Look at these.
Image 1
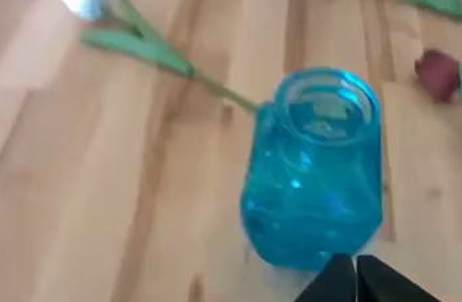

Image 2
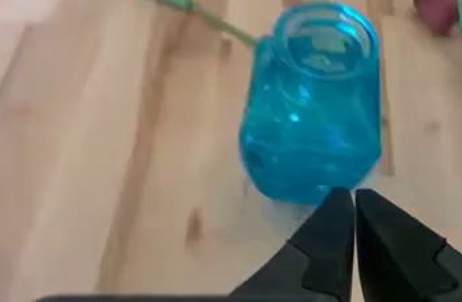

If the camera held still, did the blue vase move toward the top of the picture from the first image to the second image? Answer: yes
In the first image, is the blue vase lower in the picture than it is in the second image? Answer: yes
